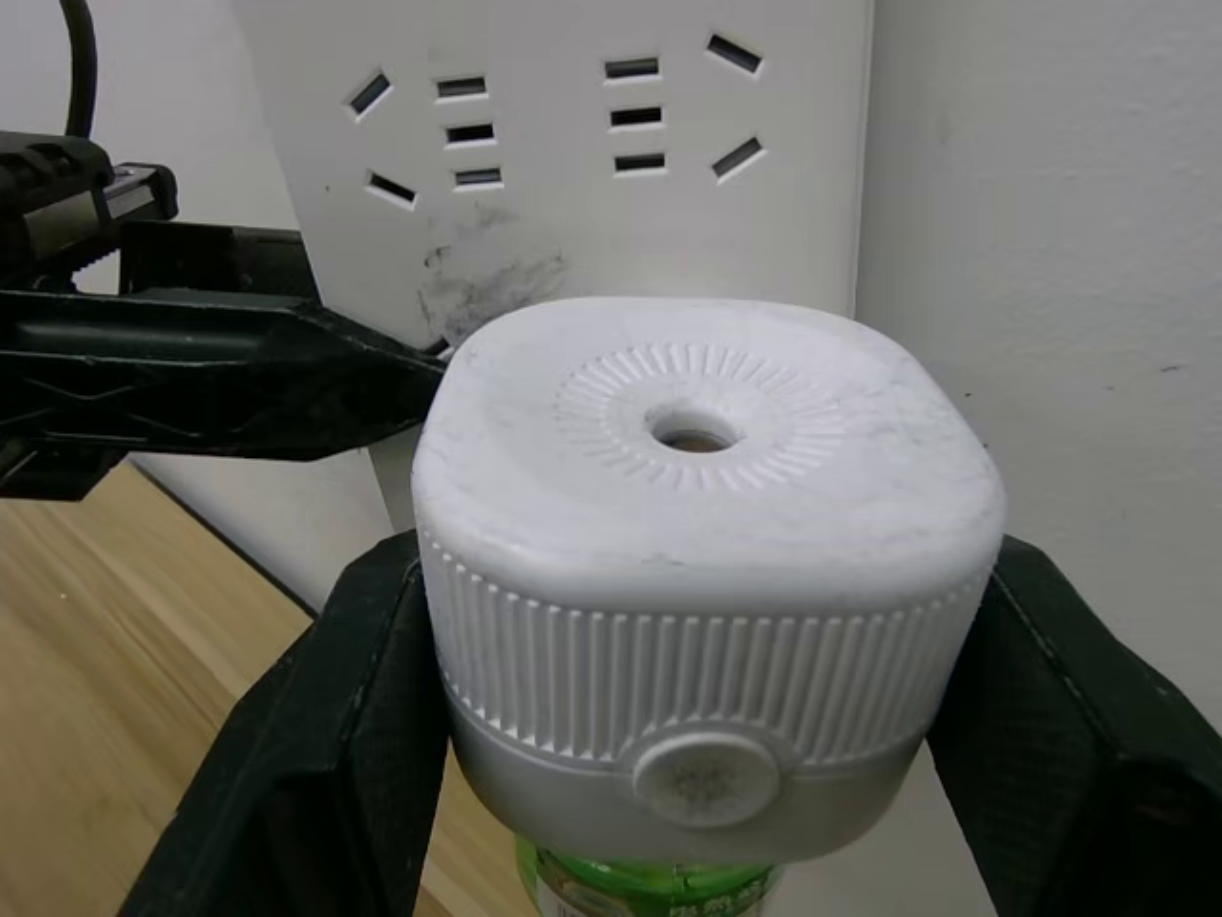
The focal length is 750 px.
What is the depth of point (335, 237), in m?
0.111
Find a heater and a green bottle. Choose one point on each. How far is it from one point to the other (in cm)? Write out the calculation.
Heater: pixel (705, 572), depth ≈ 5.9 cm
Green bottle: pixel (652, 891), depth ≈ 8.9 cm
Difference in the image plane ≈ 4.3 cm
Depth difference = 8.9 − 5.9 = 3.0 cm
Distance = √(difference in the image plane² + depth difference²) = √(4.3² + 3.0²) = 5.2 cm
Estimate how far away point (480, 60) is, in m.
0.097
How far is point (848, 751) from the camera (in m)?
0.069
